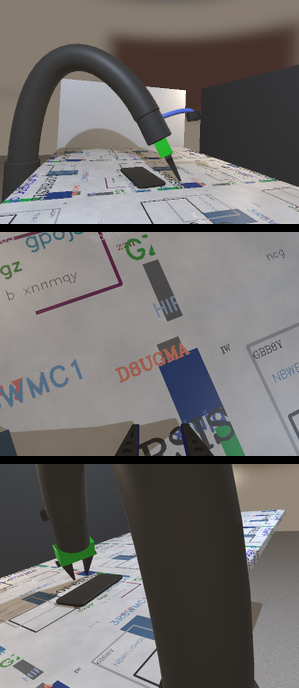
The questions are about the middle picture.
In the real scene, the point at (x=23, y=272) and the point at (x=276, y=288) are separated by 21.0 cm, point to point.
Along the camera's viewing axis, the point at (x=155, y=240) is 17.6 cm out.
The distance from the point at (x=114, y=243) to the point at (x=155, y=240) is 3.5 cm.
The estimated depth of the point at (x=23, y=272) from the camera is 16.0 cm.
